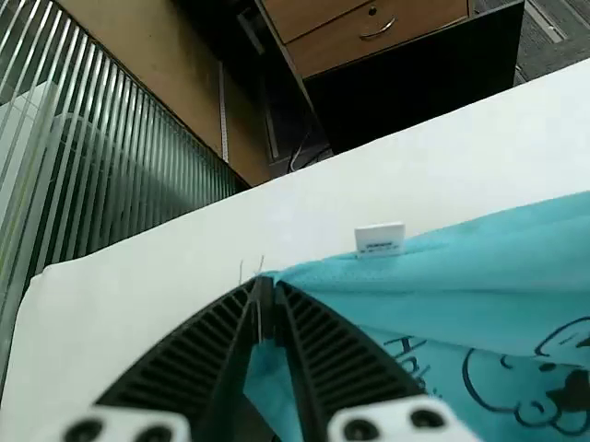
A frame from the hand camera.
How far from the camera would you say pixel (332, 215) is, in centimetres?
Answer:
Looks like 43.3 cm.
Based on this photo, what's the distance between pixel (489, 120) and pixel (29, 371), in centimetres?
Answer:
59.6 cm
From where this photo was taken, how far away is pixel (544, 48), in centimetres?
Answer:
Pixel (544, 48) sits about 132.5 cm away.
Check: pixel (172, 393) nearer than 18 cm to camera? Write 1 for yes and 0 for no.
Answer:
1
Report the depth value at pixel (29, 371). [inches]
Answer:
Close to 20.1 in.
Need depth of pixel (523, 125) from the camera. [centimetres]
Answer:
It's roughly 39.1 cm from the lens.
